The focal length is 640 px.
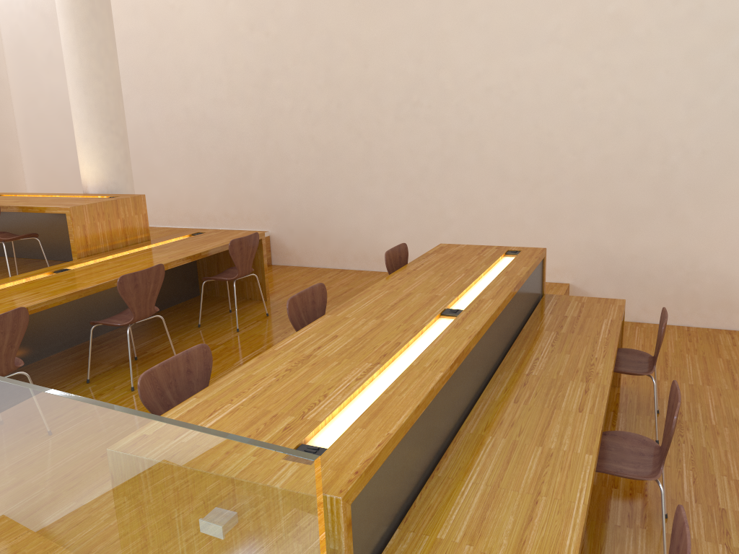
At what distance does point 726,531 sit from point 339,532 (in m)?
2.09

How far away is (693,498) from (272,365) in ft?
7.01

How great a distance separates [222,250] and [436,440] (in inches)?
122

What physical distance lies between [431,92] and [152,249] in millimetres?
2850

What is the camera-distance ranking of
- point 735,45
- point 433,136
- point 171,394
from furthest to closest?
1. point 433,136
2. point 735,45
3. point 171,394

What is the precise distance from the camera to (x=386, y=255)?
4.00 metres

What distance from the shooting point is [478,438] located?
2.48 meters

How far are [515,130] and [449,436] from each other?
3842 millimetres

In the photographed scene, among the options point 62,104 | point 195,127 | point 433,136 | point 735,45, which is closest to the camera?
point 735,45

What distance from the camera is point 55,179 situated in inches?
318

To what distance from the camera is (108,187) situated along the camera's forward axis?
5.51 m

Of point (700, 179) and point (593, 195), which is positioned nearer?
point (700, 179)

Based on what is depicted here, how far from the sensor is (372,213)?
641 centimetres

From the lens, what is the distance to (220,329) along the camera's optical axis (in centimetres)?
488

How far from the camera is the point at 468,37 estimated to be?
18.5 feet

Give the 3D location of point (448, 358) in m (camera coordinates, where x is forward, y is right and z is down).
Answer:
(2.46, 0.30, 0.31)

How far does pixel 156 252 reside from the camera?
4.80 meters

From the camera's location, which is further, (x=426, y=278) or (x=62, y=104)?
(x=62, y=104)

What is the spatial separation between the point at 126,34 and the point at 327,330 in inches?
226

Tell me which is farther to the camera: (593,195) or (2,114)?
(2,114)

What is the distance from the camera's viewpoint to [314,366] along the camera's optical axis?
243 cm

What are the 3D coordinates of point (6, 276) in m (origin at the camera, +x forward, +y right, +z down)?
(5.24, -2.97, 0.00)

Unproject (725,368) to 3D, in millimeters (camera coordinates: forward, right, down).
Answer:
(4559, 2537, 650)
